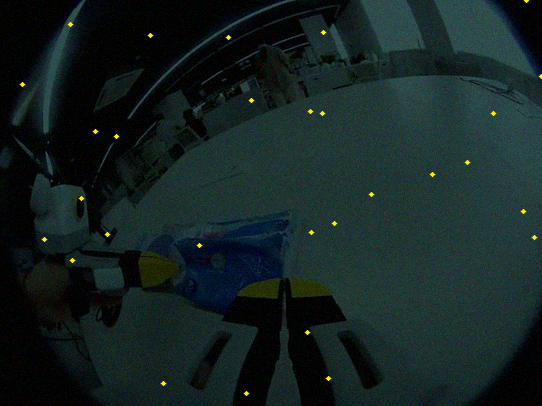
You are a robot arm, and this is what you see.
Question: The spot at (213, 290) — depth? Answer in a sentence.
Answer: The spot at (213, 290) is at a depth of 145 mm.

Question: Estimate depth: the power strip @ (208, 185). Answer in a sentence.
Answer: The distance from the camera to the power strip @ (208, 185) is 393 mm.

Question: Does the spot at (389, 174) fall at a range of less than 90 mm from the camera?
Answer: nope

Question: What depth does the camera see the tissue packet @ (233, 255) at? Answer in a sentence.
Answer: The estimated depth of the tissue packet @ (233, 255) from the camera is 159 mm.

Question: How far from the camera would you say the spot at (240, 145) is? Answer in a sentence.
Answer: The depth of the spot at (240, 145) is 527 mm.

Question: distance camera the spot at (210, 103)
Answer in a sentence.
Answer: The spot at (210, 103) sits 3051 mm from the camera.

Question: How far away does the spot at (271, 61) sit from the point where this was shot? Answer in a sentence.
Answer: The camera depth at the spot at (271, 61) is 1971 mm.

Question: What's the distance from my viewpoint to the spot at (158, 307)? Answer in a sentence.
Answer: Looking through the camera, the spot at (158, 307) is about 164 mm away.

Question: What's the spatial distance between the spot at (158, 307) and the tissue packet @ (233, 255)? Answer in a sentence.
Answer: distance from the spot at (158, 307) to the tissue packet @ (233, 255) is roughly 153 mm

